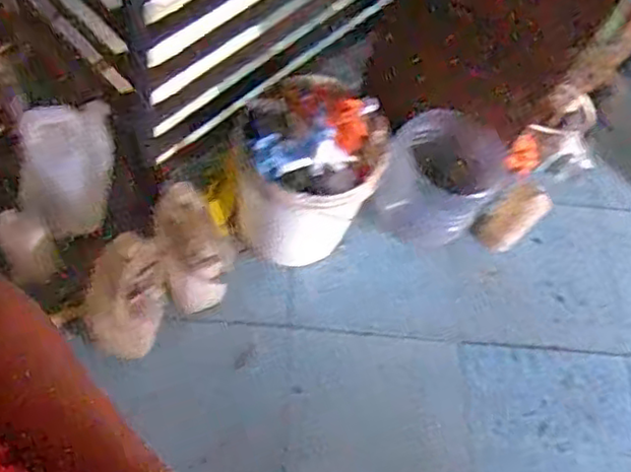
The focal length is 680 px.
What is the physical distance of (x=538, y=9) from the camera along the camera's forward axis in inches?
57.31

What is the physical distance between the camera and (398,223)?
1.66m

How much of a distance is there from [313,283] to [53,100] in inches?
28.50

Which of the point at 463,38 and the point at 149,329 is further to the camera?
the point at 463,38

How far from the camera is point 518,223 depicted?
5.229 feet

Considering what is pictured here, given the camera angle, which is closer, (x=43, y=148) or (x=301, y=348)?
(x=43, y=148)

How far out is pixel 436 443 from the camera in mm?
1553

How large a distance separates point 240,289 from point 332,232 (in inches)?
10.19

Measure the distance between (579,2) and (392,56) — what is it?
387mm

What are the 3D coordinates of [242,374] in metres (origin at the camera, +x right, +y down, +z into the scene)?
(-0.173, 0.326, 1.592)

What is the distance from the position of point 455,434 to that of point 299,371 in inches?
14.72

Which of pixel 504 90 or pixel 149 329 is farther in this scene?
pixel 504 90

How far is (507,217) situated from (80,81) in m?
0.97

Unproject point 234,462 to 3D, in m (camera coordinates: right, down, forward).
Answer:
(-0.186, 0.517, 1.540)

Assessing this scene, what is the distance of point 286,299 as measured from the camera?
1.61 metres

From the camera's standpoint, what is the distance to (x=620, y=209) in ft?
6.03

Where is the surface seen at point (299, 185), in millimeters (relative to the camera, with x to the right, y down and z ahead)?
(-34, -101, 1359)

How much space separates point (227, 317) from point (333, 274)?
278 mm

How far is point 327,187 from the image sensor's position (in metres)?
1.37

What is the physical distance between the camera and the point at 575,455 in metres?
1.55

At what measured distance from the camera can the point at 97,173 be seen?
1.42 meters
